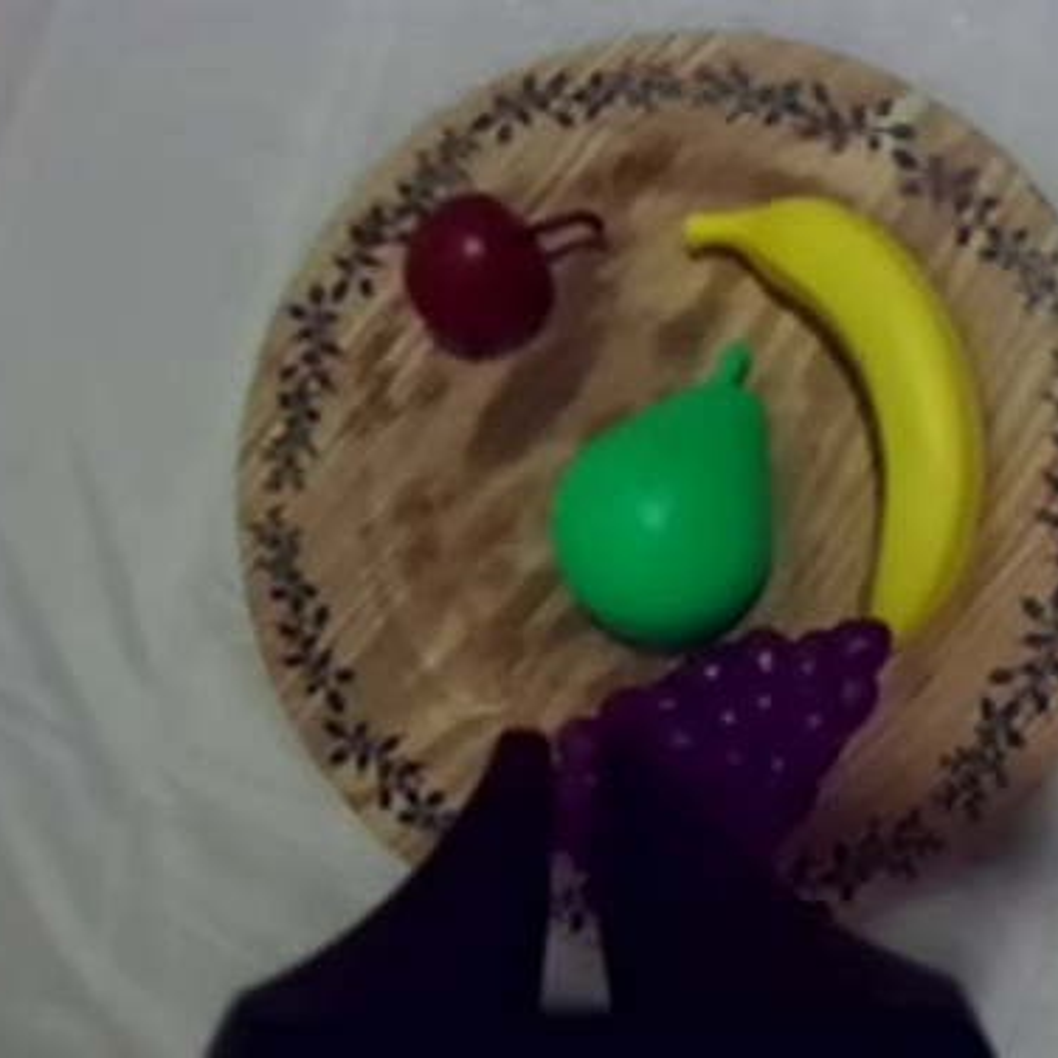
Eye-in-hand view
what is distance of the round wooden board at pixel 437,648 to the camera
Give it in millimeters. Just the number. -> 398
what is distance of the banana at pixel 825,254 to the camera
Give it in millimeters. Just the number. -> 330
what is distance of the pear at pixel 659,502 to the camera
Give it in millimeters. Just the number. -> 317
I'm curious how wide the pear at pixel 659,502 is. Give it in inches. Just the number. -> 2.8
